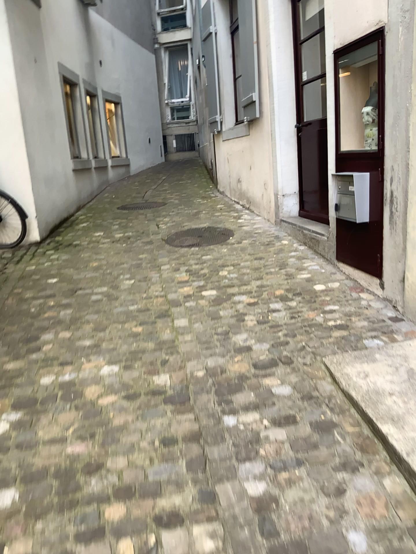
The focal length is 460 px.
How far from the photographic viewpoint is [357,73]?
3166 mm

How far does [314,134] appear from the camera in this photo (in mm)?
4418

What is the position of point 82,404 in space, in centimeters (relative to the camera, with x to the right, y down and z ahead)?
(-60, 64, 221)

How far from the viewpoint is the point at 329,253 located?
143 inches

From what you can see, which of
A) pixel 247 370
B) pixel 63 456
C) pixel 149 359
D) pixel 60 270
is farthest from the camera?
pixel 60 270

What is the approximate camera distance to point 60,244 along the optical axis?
16.3 ft

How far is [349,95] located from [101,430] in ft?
8.86

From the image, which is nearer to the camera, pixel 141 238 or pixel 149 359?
pixel 149 359

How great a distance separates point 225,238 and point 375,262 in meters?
1.84

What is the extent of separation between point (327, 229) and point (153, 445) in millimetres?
2448

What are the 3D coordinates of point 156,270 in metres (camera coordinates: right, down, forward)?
(-0.43, 0.00, 3.89)

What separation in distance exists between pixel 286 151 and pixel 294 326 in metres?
2.41

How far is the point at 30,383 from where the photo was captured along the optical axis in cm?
244

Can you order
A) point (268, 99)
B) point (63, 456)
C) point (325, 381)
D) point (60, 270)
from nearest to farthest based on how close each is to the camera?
point (63, 456) < point (325, 381) < point (60, 270) < point (268, 99)

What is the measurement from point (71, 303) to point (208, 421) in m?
1.75

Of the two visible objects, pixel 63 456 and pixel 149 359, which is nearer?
pixel 63 456

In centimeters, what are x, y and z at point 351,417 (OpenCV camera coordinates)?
(61, 62, 194)

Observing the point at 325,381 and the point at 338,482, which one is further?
the point at 325,381

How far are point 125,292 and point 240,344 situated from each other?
123cm

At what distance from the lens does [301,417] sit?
78.3 inches

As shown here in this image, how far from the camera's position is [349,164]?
317cm

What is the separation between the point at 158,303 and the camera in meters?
3.26

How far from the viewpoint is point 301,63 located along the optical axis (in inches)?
178
